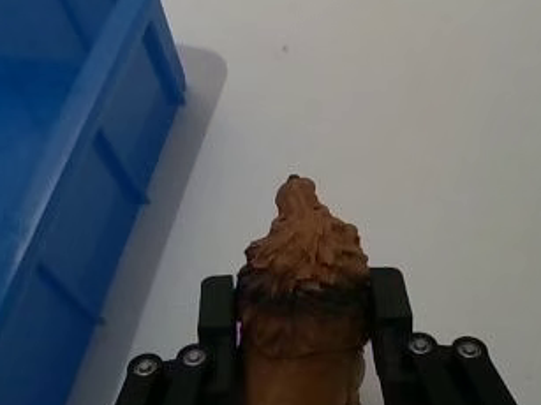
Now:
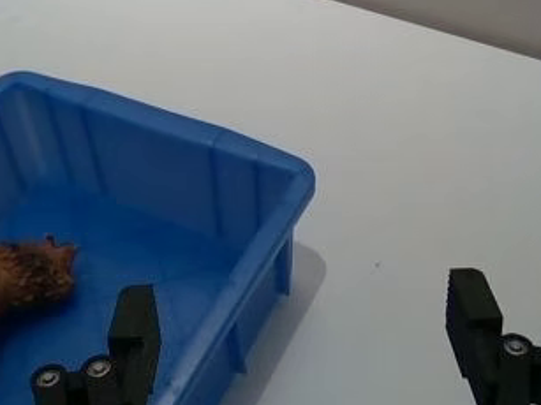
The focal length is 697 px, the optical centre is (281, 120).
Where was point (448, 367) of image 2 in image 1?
[385, 139]
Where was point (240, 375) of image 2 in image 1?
[144, 207]
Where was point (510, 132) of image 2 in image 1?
out of view
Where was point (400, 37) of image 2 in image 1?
out of view
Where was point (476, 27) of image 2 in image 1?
out of view
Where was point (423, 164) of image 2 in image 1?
out of view
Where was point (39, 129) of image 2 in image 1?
out of view
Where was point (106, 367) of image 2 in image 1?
on the gripper
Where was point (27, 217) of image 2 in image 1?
out of view
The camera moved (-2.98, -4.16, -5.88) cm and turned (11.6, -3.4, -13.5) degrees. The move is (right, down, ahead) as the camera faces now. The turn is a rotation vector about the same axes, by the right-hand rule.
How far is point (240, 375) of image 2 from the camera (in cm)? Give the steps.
Same point in image 1: (144, 207)
Lens distortion: small
Without the rotation = (144, 207) rotated by (-11.6, 3.4, 13.5) degrees = (148, 322)
Parallax in x = 148 - 240 = -92 px
Pixels from centre = 148 - 281 = -133 px
Depth = (focal length · move right - pixels from centre · move ahead) / parallax = (697 · (-2.98) - (-133) · (-5.88)) / (-92) = (-2077.06 - 782.04) / (-92) = -2859.1 / (-92) = 31.1 cm
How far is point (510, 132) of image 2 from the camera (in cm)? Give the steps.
Same point in image 1: out of view, so can't triangulate
Depth by eye ≈ 42.6 cm
